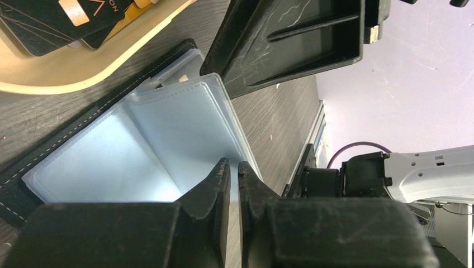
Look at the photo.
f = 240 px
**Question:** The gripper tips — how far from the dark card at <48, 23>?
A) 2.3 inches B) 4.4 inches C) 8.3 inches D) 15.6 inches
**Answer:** B

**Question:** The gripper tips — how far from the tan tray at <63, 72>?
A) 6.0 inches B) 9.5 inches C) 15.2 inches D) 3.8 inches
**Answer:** D

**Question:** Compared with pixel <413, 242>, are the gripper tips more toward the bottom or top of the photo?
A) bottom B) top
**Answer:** B

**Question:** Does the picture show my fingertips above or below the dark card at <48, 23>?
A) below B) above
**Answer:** A

